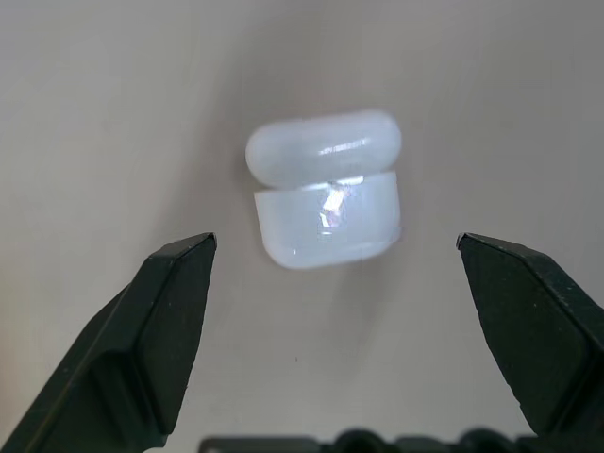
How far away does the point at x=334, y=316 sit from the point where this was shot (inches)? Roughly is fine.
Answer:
6 in
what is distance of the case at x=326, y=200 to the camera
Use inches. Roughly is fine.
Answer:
5 in
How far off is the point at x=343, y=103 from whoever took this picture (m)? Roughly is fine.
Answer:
0.14 m
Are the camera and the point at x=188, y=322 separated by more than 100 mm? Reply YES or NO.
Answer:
NO
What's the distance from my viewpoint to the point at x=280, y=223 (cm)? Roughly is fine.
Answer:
12 cm
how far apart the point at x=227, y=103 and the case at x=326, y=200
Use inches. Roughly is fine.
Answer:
2 in
